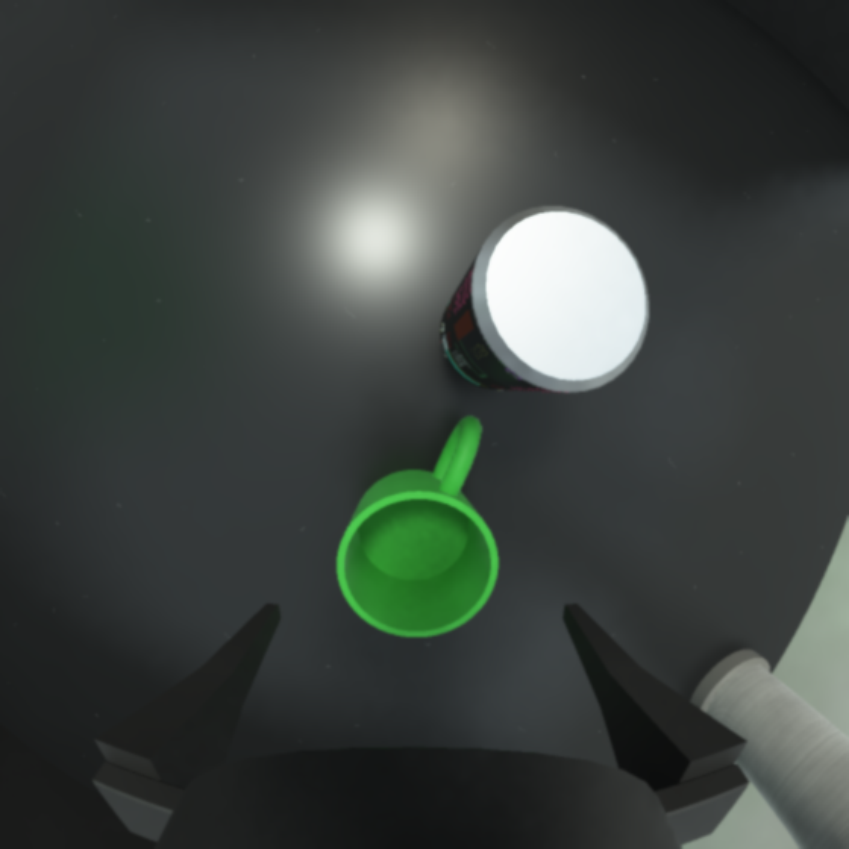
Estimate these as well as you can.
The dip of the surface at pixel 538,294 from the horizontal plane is 0°.
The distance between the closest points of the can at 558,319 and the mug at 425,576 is 1.7 centimetres.
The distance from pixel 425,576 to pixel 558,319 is 18.6 centimetres.
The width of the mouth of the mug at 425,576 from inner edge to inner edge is 7.0 centimetres.
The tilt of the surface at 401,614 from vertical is 2°.
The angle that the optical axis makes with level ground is 84°.
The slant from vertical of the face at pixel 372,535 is 90°.
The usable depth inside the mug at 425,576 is 5.9 centimetres.
